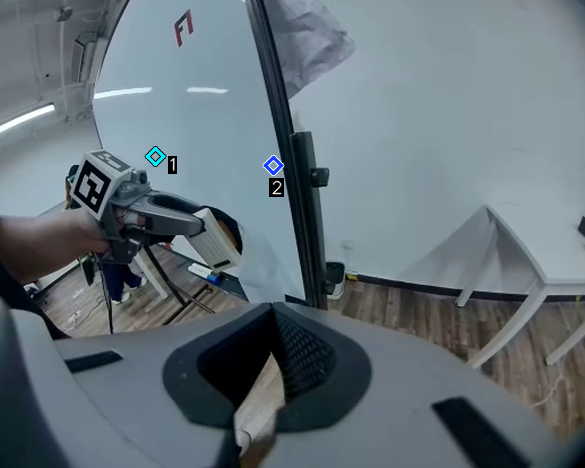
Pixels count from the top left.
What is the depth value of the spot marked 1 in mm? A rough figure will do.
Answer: 341
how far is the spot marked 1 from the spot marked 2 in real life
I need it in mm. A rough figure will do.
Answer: 373
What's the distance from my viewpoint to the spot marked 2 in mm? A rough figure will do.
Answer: 225
